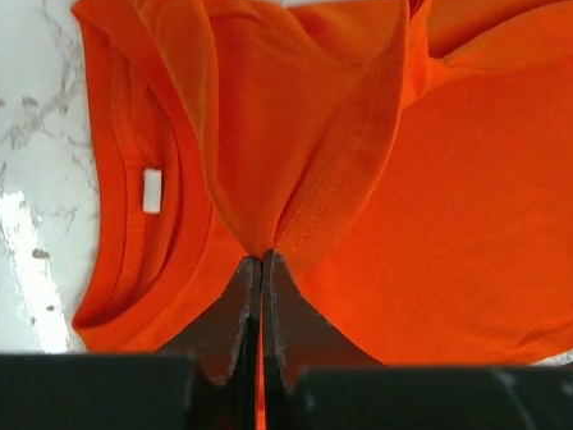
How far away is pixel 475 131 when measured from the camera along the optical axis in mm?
391

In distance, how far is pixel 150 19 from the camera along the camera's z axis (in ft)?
0.851

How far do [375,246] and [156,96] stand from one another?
187 millimetres

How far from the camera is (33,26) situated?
28.0 centimetres

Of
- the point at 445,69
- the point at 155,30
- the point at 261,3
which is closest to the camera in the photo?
the point at 155,30

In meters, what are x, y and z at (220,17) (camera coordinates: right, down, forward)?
(-0.040, -0.119, 0.298)

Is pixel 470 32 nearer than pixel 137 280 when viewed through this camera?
No

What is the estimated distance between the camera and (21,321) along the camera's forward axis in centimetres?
29.6

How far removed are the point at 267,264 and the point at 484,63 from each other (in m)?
0.306

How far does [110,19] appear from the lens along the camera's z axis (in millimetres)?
283

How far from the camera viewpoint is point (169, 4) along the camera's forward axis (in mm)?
258

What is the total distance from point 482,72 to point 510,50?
0.024 meters

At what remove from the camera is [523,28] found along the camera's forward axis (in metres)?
0.363

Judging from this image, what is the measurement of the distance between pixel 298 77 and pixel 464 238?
7.63 inches

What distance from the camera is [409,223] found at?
0.381 meters

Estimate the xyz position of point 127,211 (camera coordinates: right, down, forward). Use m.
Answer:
(-0.098, -0.002, 0.305)

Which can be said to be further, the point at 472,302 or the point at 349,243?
the point at 472,302

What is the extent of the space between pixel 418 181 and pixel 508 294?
0.427 feet

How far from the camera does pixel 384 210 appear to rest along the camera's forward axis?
1.220 feet

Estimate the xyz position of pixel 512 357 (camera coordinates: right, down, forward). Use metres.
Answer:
(0.188, 0.119, 0.426)

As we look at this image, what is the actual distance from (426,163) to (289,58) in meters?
0.138

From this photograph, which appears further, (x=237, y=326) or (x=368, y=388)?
(x=237, y=326)

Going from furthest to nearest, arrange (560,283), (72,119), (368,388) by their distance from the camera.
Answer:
(560,283), (72,119), (368,388)
